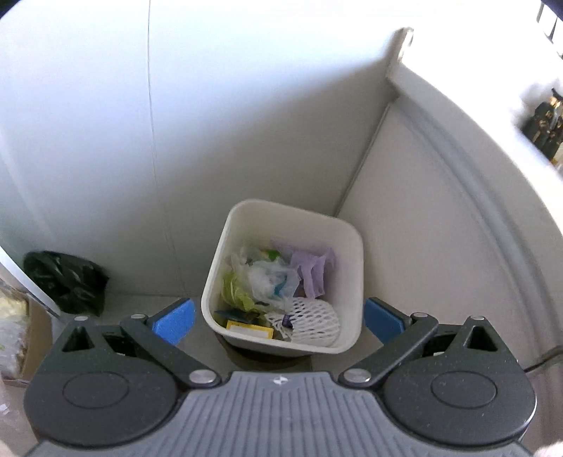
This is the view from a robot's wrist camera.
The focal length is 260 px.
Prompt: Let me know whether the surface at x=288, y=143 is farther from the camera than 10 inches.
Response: Yes.

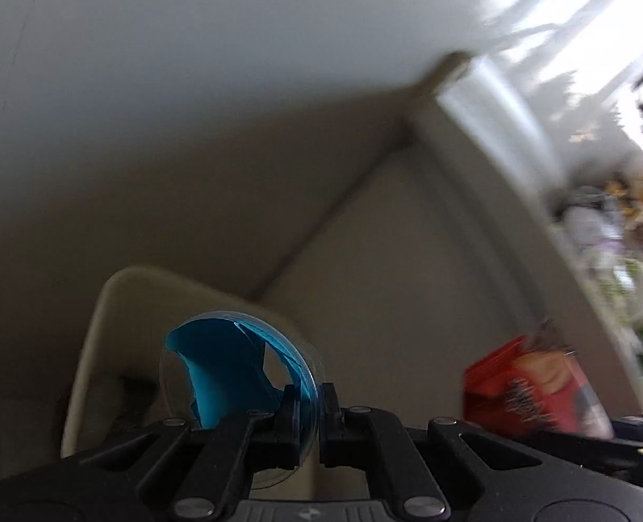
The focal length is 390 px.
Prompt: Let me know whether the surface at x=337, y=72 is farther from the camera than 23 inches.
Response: No.

